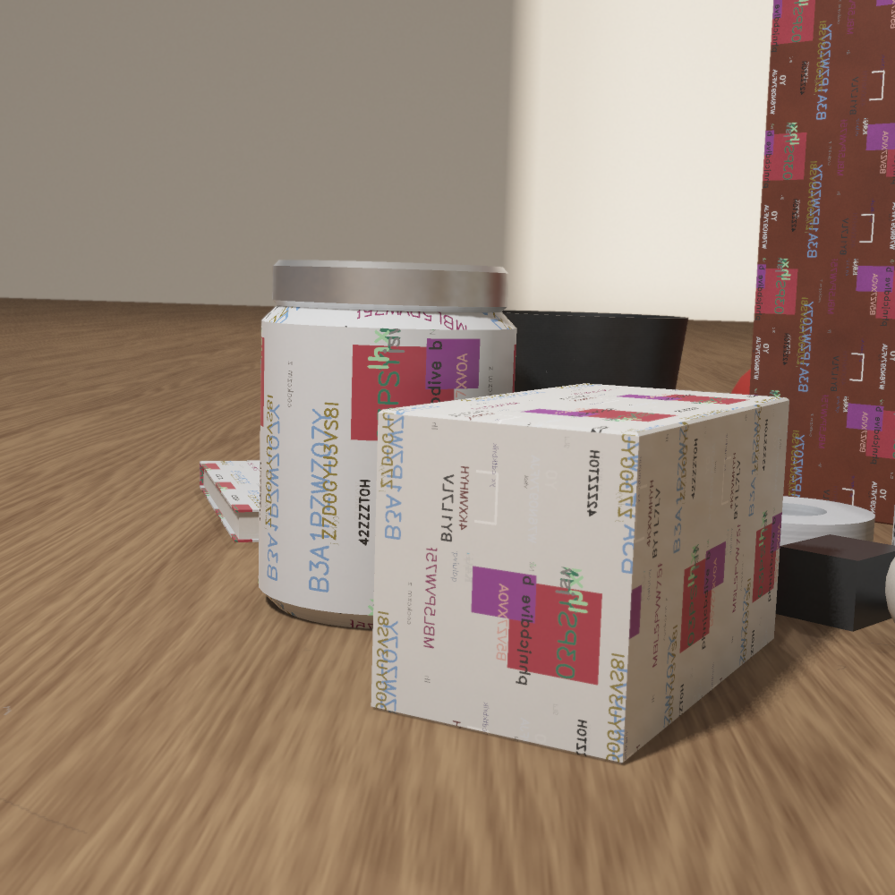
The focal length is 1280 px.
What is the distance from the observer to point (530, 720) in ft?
1.005

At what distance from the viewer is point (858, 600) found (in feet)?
1.380

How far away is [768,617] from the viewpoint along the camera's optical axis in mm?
398

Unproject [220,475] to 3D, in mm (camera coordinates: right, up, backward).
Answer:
(-110, -14, -619)

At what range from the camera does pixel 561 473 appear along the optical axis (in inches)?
11.65

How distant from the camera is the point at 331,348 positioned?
0.391m

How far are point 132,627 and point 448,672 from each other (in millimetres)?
128

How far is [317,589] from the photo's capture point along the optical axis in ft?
1.320

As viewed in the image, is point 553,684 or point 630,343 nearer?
point 553,684

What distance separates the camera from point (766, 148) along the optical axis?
64.8cm

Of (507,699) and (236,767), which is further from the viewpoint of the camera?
(507,699)

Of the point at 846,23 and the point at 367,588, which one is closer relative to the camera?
the point at 367,588

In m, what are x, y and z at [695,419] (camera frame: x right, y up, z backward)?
(0.062, 0.007, -0.321)

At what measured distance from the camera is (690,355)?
7.199 feet

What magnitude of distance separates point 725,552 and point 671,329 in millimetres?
150

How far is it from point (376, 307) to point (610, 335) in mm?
113

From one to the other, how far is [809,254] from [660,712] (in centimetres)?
38.2
